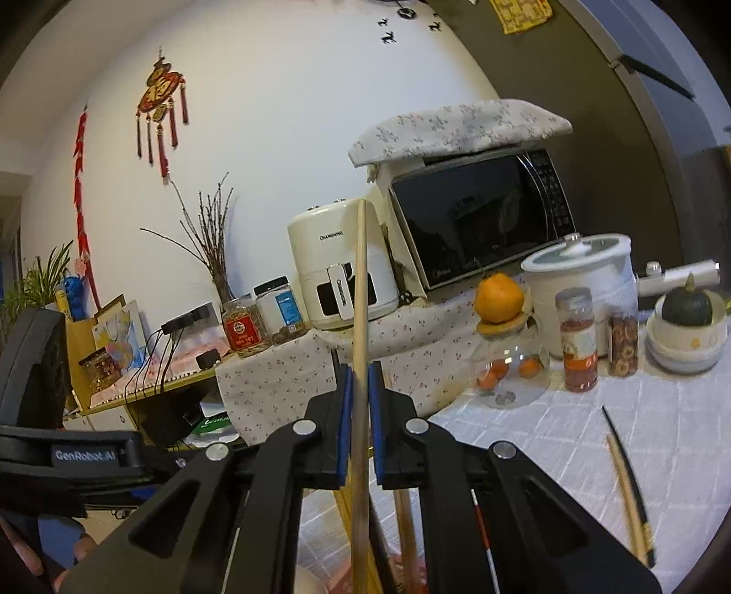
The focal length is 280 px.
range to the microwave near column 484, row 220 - 55.6 cm
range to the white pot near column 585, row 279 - 31.9 cm
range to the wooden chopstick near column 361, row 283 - 17.4 cm
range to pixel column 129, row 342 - 88.9 cm
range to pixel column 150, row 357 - 85.3 cm
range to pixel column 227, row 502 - 5.1 cm
